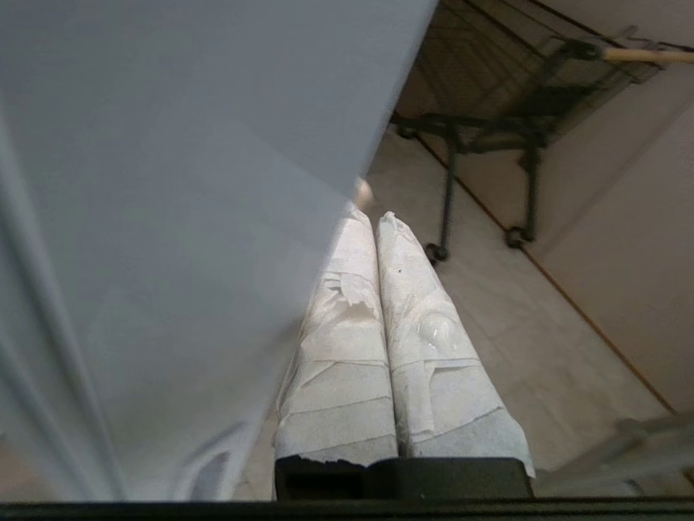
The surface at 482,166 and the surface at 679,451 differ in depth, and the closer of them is the surface at 679,451.
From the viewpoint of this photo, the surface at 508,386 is 1.62 metres away.
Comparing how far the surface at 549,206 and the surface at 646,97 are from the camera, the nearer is the surface at 646,97.
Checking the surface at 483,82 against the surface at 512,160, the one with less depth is the surface at 483,82.
